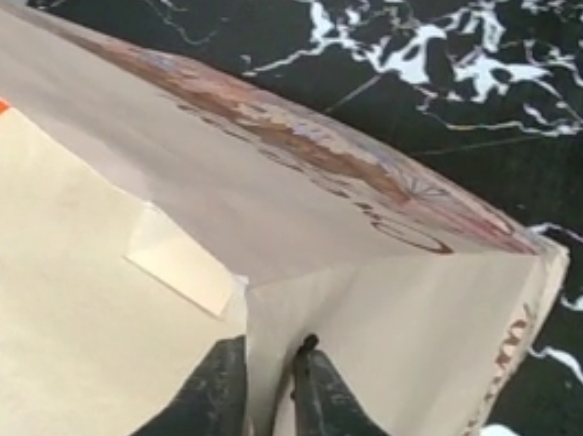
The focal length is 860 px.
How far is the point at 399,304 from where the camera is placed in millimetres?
184

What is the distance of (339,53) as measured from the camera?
1.356ft

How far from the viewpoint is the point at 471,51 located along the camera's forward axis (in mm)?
384

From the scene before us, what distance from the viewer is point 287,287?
0.133 m

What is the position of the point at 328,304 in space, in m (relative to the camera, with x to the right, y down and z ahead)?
(0.006, 0.015, 0.149)

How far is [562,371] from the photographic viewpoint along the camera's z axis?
36.4cm

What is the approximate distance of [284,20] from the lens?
0.426 meters

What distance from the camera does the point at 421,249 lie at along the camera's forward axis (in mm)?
189

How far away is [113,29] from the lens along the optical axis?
1.554 feet

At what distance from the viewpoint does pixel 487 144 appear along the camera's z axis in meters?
0.380
